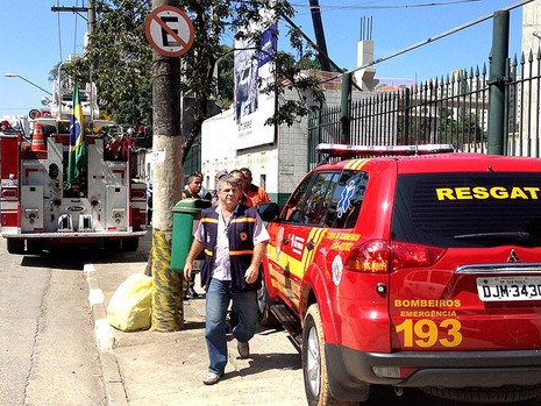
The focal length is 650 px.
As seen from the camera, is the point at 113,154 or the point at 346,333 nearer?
the point at 346,333

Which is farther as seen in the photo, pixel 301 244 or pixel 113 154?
pixel 113 154

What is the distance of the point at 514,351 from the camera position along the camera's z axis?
3588 millimetres

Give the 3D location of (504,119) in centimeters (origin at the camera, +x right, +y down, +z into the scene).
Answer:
(248, -89, 691)

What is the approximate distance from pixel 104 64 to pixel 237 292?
648 centimetres

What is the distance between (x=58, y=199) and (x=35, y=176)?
2.00 ft

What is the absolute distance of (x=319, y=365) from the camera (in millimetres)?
4230

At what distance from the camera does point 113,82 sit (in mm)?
10171

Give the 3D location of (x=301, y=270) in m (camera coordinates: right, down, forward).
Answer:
(0.24, 0.51, 4.90)

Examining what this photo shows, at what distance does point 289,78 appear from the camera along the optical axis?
10851mm

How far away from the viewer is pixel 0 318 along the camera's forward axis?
7.80 metres

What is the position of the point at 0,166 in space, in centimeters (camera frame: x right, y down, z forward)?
(-504, -67, 1221)

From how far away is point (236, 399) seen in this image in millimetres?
4926

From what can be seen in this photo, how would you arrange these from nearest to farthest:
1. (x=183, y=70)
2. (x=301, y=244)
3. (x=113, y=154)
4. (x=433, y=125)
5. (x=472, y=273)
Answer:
(x=472, y=273), (x=301, y=244), (x=433, y=125), (x=183, y=70), (x=113, y=154)

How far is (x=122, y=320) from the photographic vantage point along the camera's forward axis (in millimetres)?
6840

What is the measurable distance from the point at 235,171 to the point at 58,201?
21.0 feet

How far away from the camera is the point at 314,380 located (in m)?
4.43

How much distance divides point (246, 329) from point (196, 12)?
18.8 ft

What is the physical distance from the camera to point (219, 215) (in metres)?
5.43

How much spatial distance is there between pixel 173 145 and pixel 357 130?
4402 millimetres

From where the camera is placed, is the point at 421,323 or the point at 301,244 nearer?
the point at 421,323

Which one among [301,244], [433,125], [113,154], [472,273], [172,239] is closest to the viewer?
[472,273]

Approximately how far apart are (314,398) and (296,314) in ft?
4.34
